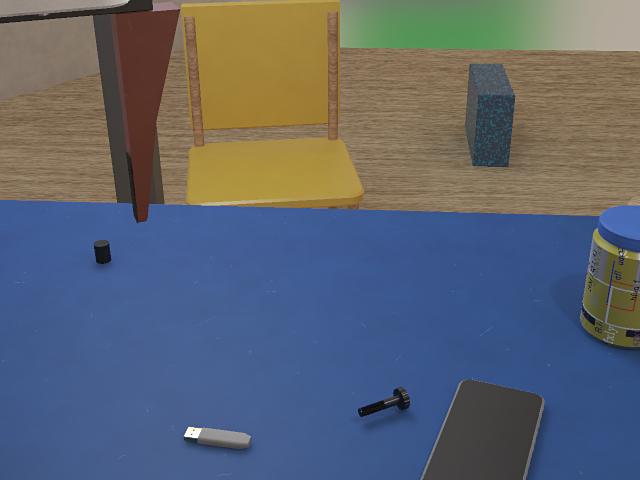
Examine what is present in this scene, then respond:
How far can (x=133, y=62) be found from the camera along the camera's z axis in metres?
0.383

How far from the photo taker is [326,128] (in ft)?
12.618

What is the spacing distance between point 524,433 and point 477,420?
0.128ft

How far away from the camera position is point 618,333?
2.584 ft

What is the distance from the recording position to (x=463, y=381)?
0.741 metres

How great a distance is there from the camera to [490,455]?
656 mm

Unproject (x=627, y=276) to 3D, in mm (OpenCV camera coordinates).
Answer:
(278, 33, 760)

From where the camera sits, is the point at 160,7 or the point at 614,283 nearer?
the point at 160,7

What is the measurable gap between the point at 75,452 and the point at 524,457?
0.356 metres

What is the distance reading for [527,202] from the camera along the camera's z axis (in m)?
3.108

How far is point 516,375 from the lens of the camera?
2.500ft

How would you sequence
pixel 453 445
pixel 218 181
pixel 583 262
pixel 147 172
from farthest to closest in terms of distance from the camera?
pixel 218 181, pixel 583 262, pixel 453 445, pixel 147 172

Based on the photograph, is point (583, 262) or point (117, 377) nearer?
point (117, 377)

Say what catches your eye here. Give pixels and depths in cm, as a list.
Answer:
- plug (218, 437): 67.9 cm
- cap (102, 251): 94.9 cm

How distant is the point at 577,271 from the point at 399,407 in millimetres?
322

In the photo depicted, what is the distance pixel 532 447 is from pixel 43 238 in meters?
0.634

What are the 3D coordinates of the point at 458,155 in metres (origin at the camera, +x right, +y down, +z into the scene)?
(0.582, -0.355, 3.533)

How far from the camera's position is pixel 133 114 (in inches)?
15.54
